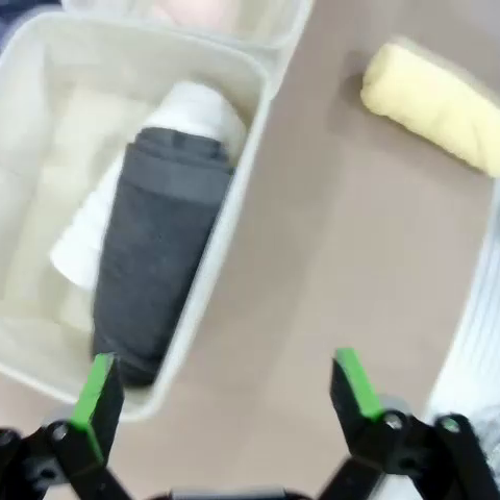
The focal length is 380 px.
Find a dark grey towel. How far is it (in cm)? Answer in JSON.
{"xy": [171, 190], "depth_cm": 22.9}
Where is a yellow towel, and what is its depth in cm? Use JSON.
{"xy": [406, 89], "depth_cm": 32.9}
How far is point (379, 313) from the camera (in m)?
0.39
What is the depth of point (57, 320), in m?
0.37
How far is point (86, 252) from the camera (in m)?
0.31
